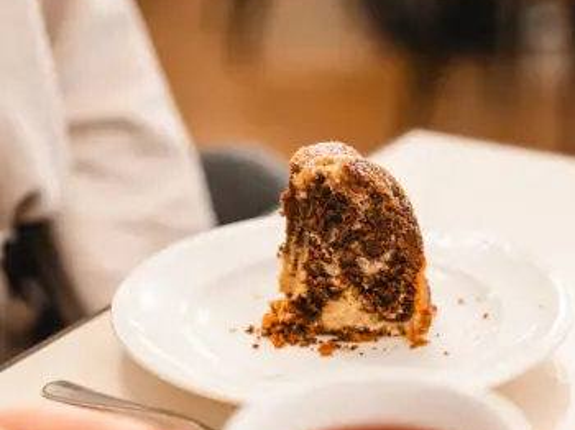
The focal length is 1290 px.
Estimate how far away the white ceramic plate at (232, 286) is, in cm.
87.1
